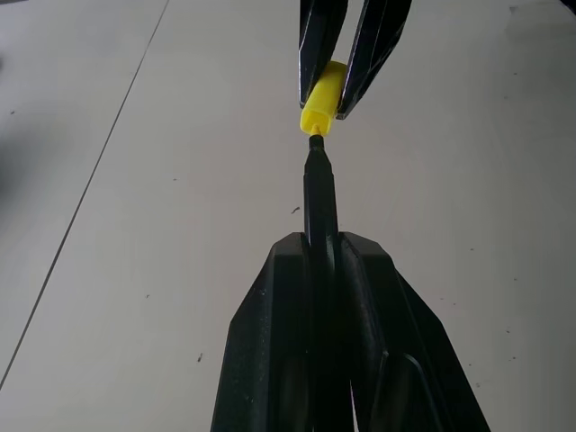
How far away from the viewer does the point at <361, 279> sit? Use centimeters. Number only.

7.0

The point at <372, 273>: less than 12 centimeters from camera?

Yes

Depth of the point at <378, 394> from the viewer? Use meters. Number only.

0.060

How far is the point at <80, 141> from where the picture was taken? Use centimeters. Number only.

29.4

